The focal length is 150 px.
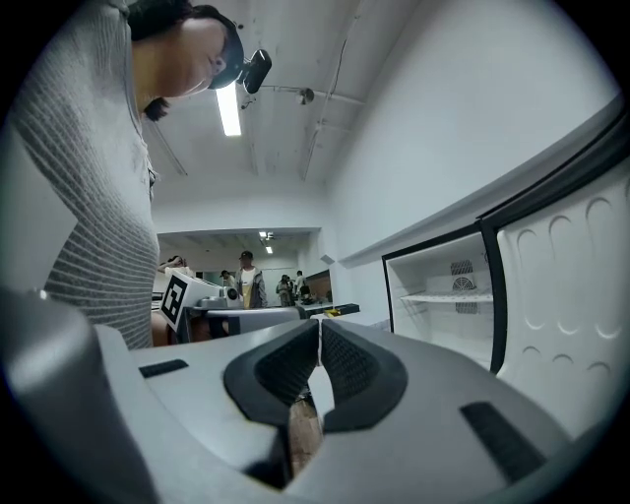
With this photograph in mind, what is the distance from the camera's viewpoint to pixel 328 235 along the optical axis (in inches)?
92.97

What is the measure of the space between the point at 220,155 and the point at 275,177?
0.98m

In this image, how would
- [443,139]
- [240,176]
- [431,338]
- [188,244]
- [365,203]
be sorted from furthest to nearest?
1. [188,244]
2. [240,176]
3. [365,203]
4. [443,139]
5. [431,338]

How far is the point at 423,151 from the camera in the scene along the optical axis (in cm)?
78.4

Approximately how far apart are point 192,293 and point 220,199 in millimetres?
2557

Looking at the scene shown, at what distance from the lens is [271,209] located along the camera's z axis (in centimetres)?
225.7

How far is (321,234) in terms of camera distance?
2.38 metres

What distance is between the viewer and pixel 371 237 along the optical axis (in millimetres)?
1452

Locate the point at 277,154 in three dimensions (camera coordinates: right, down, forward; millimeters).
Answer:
(-661, -1460, 2077)

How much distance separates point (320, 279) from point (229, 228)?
2.02 metres

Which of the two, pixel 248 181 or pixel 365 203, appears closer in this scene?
pixel 365 203

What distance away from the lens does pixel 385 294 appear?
4.486 feet

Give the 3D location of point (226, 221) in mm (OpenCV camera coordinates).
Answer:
(-1396, -385, 2038)

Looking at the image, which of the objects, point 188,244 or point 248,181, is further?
point 188,244

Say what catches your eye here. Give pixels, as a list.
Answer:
- shelf (446,294)

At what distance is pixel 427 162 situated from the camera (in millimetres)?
777

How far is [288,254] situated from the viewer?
4581 mm

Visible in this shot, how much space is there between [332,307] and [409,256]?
2.05 m
